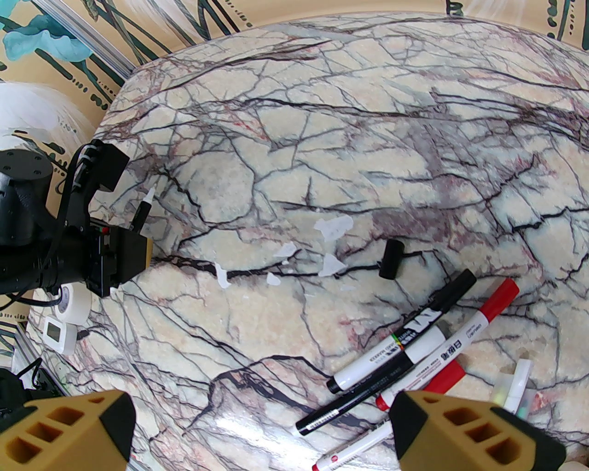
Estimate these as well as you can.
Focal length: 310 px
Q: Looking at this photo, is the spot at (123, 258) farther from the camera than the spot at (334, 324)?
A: yes
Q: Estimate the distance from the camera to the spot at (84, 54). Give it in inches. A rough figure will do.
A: 23 in
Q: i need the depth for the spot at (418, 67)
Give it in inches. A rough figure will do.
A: 12 in
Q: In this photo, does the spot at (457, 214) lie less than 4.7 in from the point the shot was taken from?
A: no
